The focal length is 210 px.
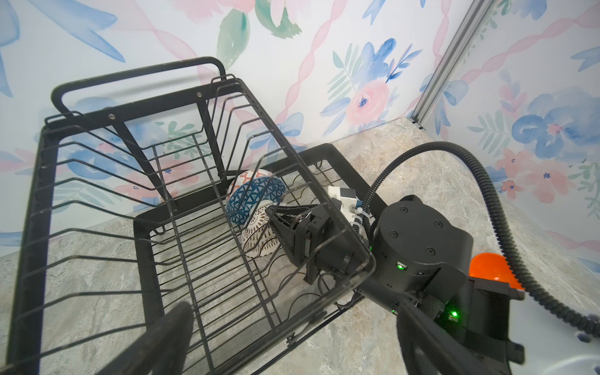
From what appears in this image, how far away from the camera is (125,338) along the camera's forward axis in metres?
0.317

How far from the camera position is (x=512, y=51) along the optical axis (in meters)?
0.475

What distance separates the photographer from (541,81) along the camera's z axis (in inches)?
17.76

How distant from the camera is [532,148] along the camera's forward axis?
1.625 feet

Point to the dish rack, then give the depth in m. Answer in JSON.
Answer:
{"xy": [130, 108], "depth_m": 0.234}

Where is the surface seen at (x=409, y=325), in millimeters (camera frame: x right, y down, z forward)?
(46, 50, 84)

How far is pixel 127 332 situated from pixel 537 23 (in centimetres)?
92.5

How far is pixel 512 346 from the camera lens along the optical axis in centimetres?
14.9

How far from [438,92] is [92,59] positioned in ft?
2.589

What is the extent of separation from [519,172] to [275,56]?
2.131 feet

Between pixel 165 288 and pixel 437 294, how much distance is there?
0.394 metres

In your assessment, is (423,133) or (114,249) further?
(423,133)

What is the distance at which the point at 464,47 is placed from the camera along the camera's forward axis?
536 mm

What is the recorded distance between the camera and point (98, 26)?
9.80 inches

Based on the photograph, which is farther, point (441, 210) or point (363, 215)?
point (441, 210)

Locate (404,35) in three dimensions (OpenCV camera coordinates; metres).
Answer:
(0.244, -0.328, 0.467)

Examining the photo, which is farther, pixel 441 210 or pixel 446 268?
pixel 441 210

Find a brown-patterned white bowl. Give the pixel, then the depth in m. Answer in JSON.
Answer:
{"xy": [258, 236], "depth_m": 0.353}

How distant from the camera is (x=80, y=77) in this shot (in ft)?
0.893
